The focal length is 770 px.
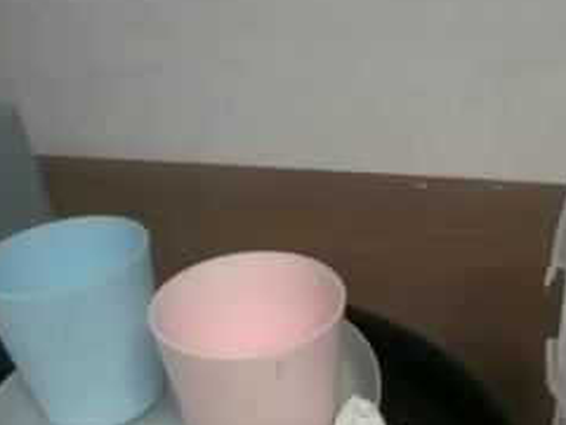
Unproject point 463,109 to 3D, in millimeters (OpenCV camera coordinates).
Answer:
(145, -82, 601)

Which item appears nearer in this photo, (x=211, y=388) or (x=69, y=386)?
(x=211, y=388)

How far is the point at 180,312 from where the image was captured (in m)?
0.32

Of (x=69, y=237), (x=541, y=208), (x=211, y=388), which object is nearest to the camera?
(x=211, y=388)

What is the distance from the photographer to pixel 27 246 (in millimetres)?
384

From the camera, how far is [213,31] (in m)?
0.66

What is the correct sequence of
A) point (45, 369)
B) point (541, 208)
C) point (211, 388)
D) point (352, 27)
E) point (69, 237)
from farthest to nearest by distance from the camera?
1. point (352, 27)
2. point (541, 208)
3. point (69, 237)
4. point (45, 369)
5. point (211, 388)

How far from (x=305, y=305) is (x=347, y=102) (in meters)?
0.34

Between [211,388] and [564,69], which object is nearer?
[211,388]

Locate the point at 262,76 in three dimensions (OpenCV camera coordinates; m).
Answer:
(-0.013, -0.112, 0.656)

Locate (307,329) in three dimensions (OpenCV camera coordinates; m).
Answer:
(0.011, 0.049, 0.322)

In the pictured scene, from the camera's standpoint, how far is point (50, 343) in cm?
34.7

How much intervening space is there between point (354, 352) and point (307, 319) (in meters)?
0.08

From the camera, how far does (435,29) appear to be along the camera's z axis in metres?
0.58

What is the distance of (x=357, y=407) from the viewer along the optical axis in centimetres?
31.0

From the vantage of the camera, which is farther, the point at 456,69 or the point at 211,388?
the point at 456,69

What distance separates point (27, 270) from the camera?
0.38 metres

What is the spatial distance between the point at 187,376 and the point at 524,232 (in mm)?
315

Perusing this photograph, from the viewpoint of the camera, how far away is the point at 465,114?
602 millimetres

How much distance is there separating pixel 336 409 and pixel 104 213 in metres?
0.36

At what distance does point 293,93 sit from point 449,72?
0.437ft

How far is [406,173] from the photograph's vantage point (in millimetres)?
644

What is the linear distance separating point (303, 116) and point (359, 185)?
0.08 meters
